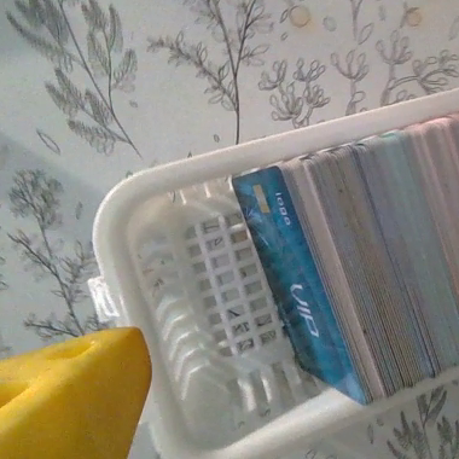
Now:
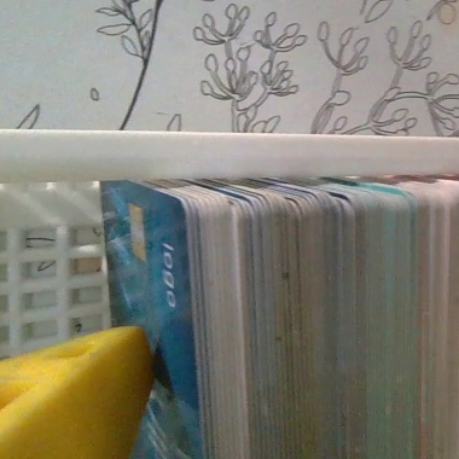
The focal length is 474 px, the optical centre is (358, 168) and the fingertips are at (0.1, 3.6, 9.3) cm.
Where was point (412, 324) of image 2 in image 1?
[422, 205]
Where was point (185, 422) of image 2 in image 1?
[312, 286]
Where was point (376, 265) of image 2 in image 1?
[389, 175]
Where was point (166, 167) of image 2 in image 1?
[264, 157]
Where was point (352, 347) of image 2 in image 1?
[389, 222]
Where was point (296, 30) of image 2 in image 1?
[317, 64]
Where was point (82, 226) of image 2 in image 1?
[230, 214]
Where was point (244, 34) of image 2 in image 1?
[287, 77]
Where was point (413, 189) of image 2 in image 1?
[402, 130]
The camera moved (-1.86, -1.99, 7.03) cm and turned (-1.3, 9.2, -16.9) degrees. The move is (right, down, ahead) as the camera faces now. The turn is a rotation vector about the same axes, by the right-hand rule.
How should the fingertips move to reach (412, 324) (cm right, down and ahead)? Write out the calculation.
Match in image 1: (422, 205)
Lens distortion: small
Corrected for the turn = (422, 205) rotated by (1.3, -9.2, 16.9) degrees = (335, 200)
Parallax in y = 200 - 324 = -124 px
Pixels from centre = 200 - 168 = 32 px
Depth = (focal length * move down - pixels from centre * move ahead) / parallax = (474 * (-1.99) - 32 * 7.03) / (-124) = (-943.26 - 224.96) / (-124) = -1168.22 / (-124) = 9.4 cm
Right of the camera = (x - centre x) * depth / focal length = (412 - 358) * 9.4 / 474 = 1.1 cm
Down from the camera = (y - centre y) * depth / focal length = (324 - 168) * 9.4 / 474 = 3.1 cm
From the fingertips = (right, down, depth) - fingertips = (1.1, 3.1, 9.4) - (0.1, 3.6, 9.3) = (1.0, -0.5, 0.1) cm
If I closed now, would that point be between the fingertips? yes
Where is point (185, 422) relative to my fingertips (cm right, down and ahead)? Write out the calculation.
Match in image 1: (312, 286)
Lens distortion: small
Corrected for the turn = (312, 286) rotated by (1.3, -9.2, 16.9) degrees = (203, 248)
Parallax in y = 248 - 422 = -174 px
Pixels from centre = 248 - 168 = 80 px
Depth = (focal length * move down - pixels from centre * move ahead) / parallax = (474 * (-1.99) - 80 * 7.03) / (-174) = (-943.26 - 562.4) / (-174) = -1505.66 / (-174) = 8.7 cm
Right of the camera = (x - centre x) * depth / focal length = (185 - 358) * 8.7 / 474 = -3.2 cm
Down from the camera = (y - centre y) * depth / focal length = (422 - 168) * 8.7 / 474 = 4.7 cm
From the fingertips = (right, down, depth) - fingertips = (-3.2, 4.7, 8.7) - (0.1, 3.6, 9.3) = (-3.3, 1.1, -0.6) cm
If I closed now, would that point be between the fingertips? maybe
